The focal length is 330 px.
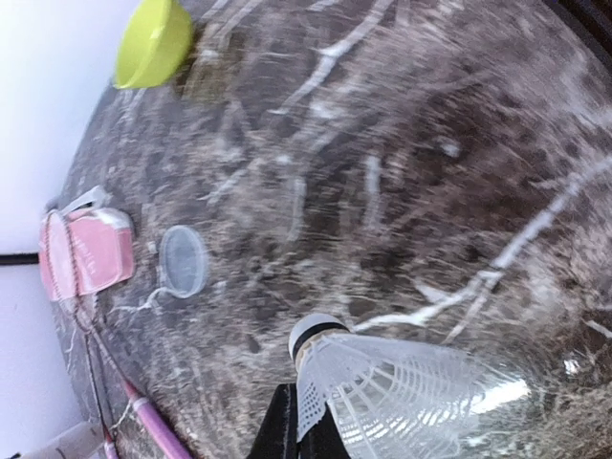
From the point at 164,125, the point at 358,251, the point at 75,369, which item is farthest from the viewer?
the point at 75,369

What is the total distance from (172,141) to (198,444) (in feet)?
1.081

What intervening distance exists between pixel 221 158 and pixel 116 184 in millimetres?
229

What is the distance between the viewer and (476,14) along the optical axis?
5.38 inches

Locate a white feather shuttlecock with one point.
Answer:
(402, 392)

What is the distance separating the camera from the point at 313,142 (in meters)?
0.206

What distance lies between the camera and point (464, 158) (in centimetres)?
15.0

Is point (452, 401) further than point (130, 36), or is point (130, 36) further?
point (130, 36)

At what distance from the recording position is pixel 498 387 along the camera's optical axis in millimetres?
136

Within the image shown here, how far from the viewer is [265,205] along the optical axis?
0.757 ft

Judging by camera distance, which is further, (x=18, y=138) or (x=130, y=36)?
(x=18, y=138)

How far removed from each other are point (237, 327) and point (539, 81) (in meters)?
0.262

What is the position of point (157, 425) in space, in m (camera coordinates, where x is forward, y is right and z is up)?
(0.325, -0.170, -0.237)

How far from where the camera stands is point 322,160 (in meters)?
0.202

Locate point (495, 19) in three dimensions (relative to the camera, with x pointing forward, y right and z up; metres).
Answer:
(0.131, 0.109, 0.115)

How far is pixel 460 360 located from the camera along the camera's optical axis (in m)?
0.150

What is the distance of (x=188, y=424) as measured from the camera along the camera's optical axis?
30.9 cm

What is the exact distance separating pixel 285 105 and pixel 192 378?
267 mm
